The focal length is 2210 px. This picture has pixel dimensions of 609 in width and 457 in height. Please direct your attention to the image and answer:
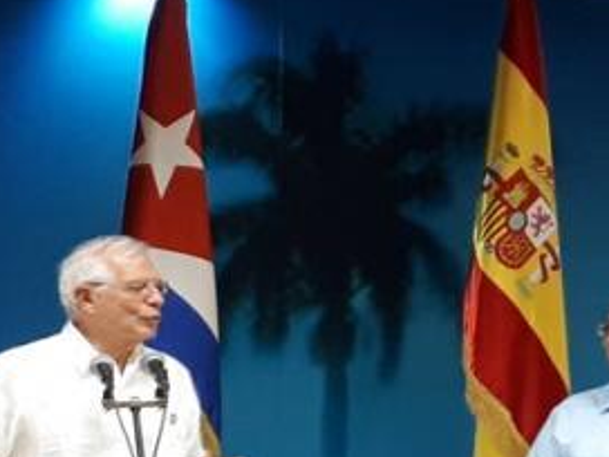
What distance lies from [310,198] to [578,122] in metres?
0.85

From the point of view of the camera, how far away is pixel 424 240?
21.4 feet

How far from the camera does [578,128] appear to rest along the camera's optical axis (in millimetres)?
6635

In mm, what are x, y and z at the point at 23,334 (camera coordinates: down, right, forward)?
(307, -811, 6397)

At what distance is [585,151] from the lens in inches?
261

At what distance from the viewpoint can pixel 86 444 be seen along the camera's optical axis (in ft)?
16.1

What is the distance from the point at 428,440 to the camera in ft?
21.3

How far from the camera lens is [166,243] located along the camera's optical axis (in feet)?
19.6

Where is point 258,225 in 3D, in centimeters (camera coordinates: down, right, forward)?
(-1, -13, 647)

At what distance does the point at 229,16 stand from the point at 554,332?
1.36m

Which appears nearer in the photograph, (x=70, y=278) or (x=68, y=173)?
(x=70, y=278)

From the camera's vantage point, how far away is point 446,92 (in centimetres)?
658

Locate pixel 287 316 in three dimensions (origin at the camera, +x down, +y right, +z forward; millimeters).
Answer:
(259, -49, 6472)

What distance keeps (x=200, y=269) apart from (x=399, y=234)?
0.76 m

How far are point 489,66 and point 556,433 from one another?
1582mm

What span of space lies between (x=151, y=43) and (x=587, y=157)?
1.39 m

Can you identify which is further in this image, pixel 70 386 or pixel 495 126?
pixel 495 126

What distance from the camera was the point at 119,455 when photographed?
490 cm

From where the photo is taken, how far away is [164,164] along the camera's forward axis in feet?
19.9

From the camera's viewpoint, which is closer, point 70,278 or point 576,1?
point 70,278

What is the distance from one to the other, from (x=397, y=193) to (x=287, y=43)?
55 cm
